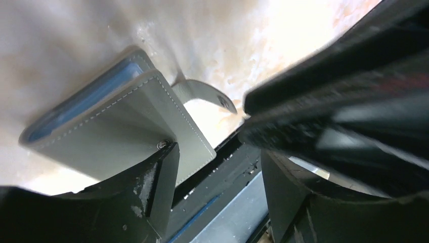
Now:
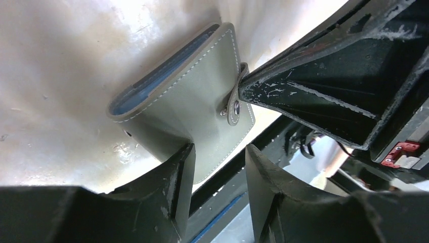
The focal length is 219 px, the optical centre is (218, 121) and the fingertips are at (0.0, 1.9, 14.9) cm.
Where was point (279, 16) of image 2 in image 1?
[218, 29]
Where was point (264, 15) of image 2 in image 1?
[199, 31]
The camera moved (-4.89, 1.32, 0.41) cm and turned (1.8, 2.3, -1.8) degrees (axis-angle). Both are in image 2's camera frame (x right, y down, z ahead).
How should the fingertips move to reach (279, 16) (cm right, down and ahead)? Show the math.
Match in image 1: (218, 29)
Lens distortion: small
Without the rotation = (218, 29) rotated by (-1.8, -2.3, 1.8) degrees = (212, 37)
Shift in x = 212 − 279 = -67 px
Pixels from centre = 212 − 218 = -6 px
Depth = (focal length × move right − pixels from centre × move ahead) ÷ shift = (219 × (-4.89) − (-6) × 0.41) ÷ (-67) = (-1070.91 − (-2.46)) ÷ (-67) = -1068.45 ÷ (-67) = 15.9 cm
Right of the camera = (x − centre x) × depth ÷ focal length = (279 − 218) × 15.9 ÷ 219 = 4.4 cm
Down from the camera = (y − centre y) × depth ÷ focal length = (16 − 121) × 15.9 ÷ 219 = -7.6 cm
From the fingertips = (right, down, depth) − fingertips = (4.4, -7.6, 15.9) − (0.0, 1.9, 14.9) = (4.4, -9.5, 1.0) cm
If I closed now, would that point be between the fingertips? no
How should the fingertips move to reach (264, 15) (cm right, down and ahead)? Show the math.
Match in image 1: (199, 31)
Lens distortion: small
Without the rotation = (199, 31) rotated by (-1.8, -2.3, 1.8) degrees = (193, 38)
Shift in x = 193 − 264 = -71 px
Pixels from centre = 193 − 218 = -25 px
Depth = (focal length × move right − pixels from centre × move ahead) ÷ shift = (219 × (-4.89) − (-25) × 0.41) ÷ (-71) = (-1070.91 − (-10.25)) ÷ (-71) = -1060.66 ÷ (-71) = 14.9 cm
Right of the camera = (x − centre x) × depth ÷ focal length = (264 − 218) × 14.9 ÷ 219 = 3.1 cm
Down from the camera = (y − centre y) × depth ÷ focal length = (15 − 121) × 14.9 ÷ 219 = -7.2 cm
From the fingertips = (right, down, depth) − fingertips = (3.1, -7.2, 14.9) − (0.0, 1.9, 14.9) = (3.1, -9.1, 0.0) cm
If I closed now, would that point be between the fingertips? no
